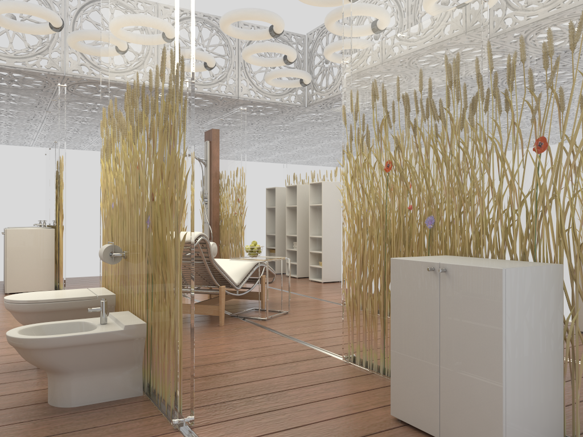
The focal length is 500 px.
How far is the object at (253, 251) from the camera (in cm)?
478.3
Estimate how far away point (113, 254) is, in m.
2.954
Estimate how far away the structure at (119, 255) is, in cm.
300.9
